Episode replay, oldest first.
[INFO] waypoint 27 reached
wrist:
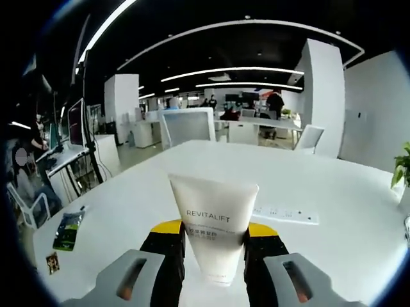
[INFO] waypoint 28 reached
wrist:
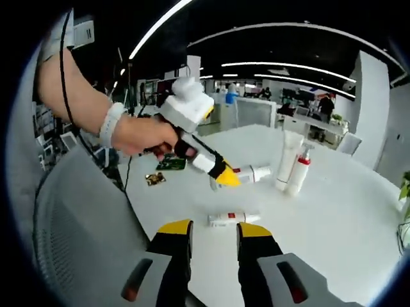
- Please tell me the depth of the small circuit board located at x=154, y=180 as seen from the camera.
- 42 cm from the camera.
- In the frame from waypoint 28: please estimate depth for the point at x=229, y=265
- About 20 cm.
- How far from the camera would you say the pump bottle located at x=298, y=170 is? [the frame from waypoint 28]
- The camera is 32 cm from the pump bottle located at x=298, y=170.
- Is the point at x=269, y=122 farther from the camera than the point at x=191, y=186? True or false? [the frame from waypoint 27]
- True.
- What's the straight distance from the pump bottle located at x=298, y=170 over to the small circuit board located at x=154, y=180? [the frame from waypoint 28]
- 45 cm or so.
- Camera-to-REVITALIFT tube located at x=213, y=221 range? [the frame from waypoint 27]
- It's 8 cm away.
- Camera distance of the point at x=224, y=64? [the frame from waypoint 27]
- The depth is 369 cm.
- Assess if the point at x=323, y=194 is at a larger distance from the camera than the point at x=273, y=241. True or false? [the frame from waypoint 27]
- True.
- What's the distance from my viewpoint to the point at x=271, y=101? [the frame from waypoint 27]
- That's 353 cm.
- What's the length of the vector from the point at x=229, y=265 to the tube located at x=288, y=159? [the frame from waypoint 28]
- About 30 cm apart.
